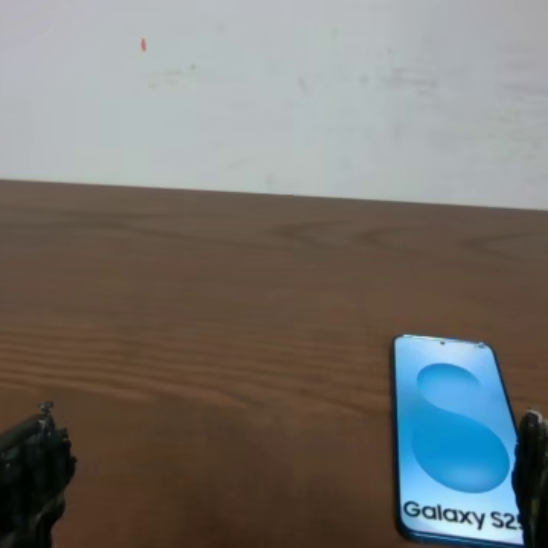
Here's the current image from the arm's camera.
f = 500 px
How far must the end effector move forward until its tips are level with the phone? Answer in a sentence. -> The approach depth from the fingertips to the phone is about 16.6 cm.
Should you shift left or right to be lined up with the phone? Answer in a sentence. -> The phone lies to the gripper's right.
